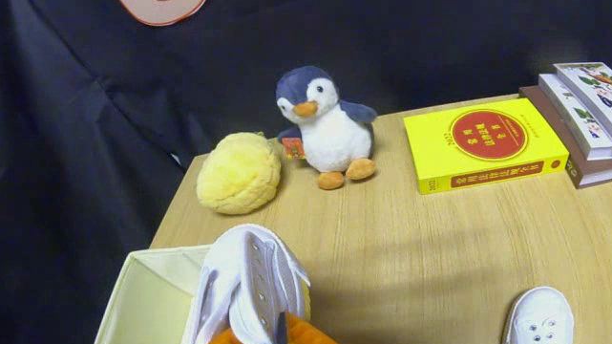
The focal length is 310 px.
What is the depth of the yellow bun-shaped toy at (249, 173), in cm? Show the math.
Actual size ≈ 14.0 cm
Opposite edges: (200, 173), (280, 173)
Size in the image = 280 - 200 = 80 px
Depth = focal length × actual size / size in the image = 310 × 14.0 / 80 = 54.2 cm
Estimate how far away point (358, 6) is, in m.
0.529
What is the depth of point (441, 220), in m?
0.397
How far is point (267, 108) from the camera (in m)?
0.854
